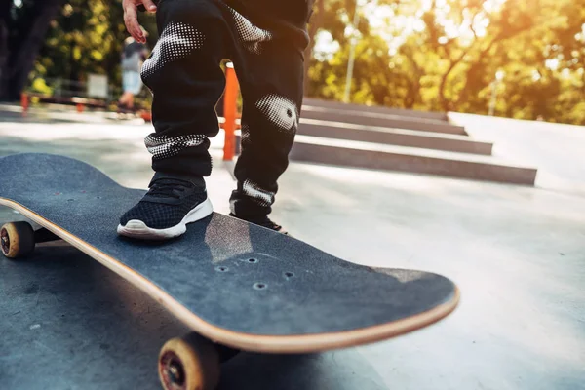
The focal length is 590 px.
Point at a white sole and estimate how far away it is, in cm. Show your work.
Location: (168, 232)
Endpoints: (119, 234), (213, 212)
Size in the image = sqrt((213 - 119)**2 + (234 - 212)**2) = 97 px
True size ~ 16.8 cm
Distance = focal length * true size / size in the image = 590 * 16.8 / 97 = 102.2 cm
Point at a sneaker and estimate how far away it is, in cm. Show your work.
Location: (166, 210)
Endpoints: (118, 231), (206, 191)
Size in the image = sqrt((206 - 118)**2 + (231 - 191)**2) = 97 px
True size ~ 17.5 cm
Distance = focal length * true size / size in the image = 590 * 17.5 / 97 = 106.4 cm
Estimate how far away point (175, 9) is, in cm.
112.2
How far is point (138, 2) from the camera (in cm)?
125.9
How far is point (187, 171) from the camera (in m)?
1.148
